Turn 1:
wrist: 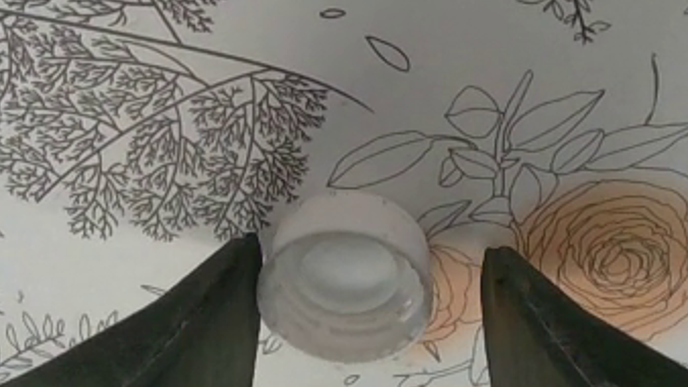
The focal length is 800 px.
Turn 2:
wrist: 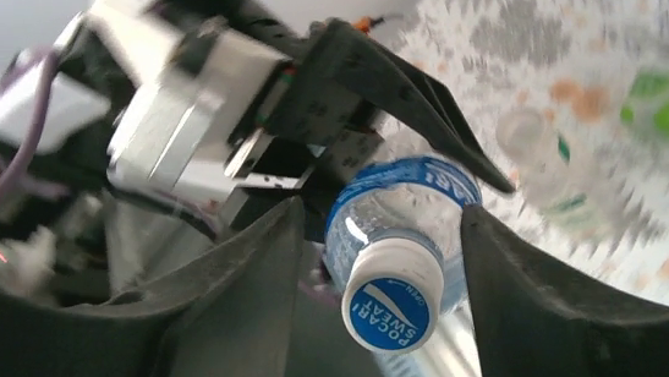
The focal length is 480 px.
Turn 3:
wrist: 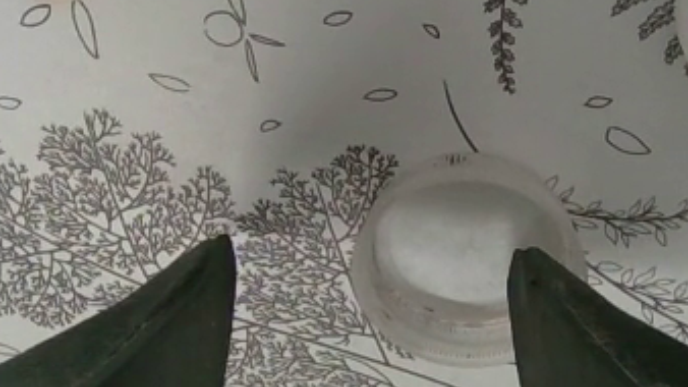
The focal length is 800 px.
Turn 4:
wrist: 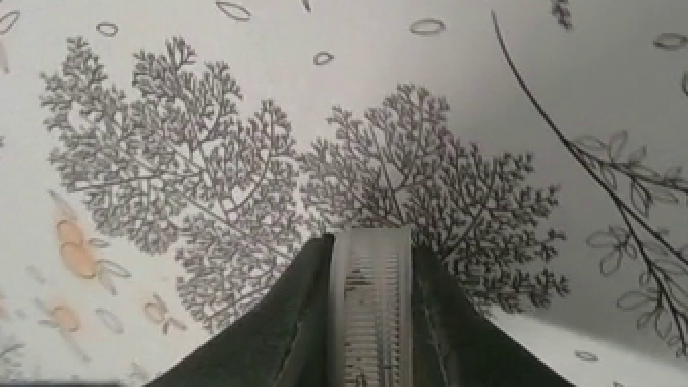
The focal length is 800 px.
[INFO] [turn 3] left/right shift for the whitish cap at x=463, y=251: 0.018 meters right.
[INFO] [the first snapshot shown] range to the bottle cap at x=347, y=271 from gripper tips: 0.006 meters.
